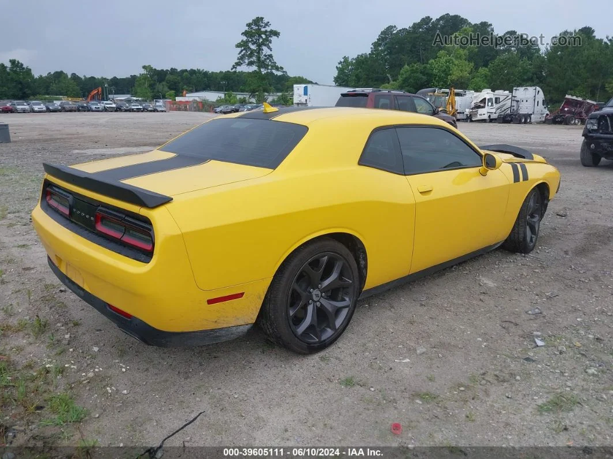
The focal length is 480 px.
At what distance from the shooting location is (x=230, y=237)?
2406 mm

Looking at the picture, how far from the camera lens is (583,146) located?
10.8 meters

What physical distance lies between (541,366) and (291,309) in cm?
155

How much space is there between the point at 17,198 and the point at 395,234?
20.0 feet

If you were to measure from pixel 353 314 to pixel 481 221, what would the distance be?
142cm

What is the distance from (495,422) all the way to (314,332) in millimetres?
1124

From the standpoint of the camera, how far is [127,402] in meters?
2.56

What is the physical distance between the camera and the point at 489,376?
2.81m

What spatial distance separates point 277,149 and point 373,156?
696mm

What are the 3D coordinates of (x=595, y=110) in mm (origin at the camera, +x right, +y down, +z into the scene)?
(6709, -2761, 11109)

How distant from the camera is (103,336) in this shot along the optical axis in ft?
10.5

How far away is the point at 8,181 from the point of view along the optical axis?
8.38 metres

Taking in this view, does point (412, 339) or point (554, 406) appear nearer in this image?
point (554, 406)

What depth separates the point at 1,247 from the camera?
4.80 m

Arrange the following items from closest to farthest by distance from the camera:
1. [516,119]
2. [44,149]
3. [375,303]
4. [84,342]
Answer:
1. [84,342]
2. [375,303]
3. [44,149]
4. [516,119]

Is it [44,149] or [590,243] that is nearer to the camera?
[590,243]

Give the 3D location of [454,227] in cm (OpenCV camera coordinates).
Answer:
(115, -2, 373)

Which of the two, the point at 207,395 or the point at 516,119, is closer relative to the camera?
the point at 207,395

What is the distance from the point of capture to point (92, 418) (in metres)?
2.41

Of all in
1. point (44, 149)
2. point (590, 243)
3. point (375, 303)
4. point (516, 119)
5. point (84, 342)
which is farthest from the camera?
point (516, 119)

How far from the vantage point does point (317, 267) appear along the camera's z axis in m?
2.93

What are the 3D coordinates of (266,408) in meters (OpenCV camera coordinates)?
(-0.21, 0.94, 2.53)

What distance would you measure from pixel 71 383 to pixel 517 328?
9.47ft
